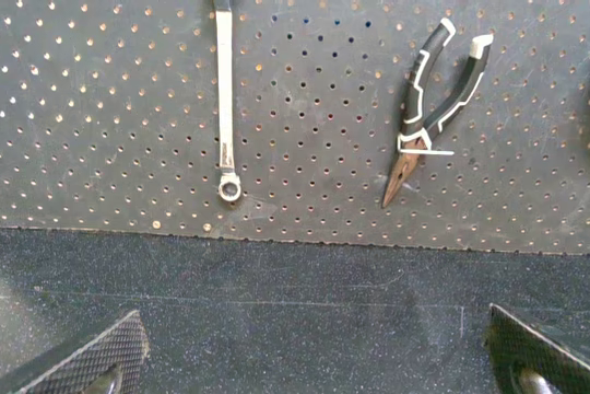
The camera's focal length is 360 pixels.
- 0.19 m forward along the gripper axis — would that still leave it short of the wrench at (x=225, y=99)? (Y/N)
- Y
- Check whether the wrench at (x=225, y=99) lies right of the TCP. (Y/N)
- N
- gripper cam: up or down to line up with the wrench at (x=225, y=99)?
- Up
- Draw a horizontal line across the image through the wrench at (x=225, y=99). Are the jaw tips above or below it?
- Below
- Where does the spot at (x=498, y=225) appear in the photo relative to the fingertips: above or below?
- Above
